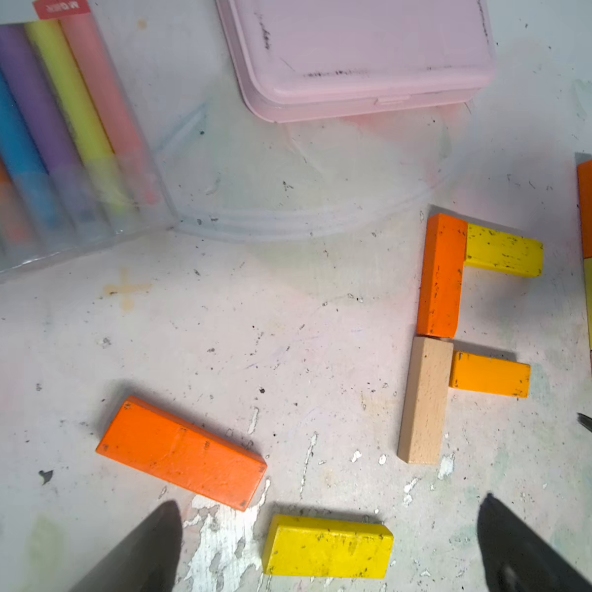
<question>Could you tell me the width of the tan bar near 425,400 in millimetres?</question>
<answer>34</answer>
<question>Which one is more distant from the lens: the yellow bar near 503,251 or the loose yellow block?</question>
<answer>yellow bar</answer>
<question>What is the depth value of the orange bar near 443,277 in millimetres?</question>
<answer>254</answer>
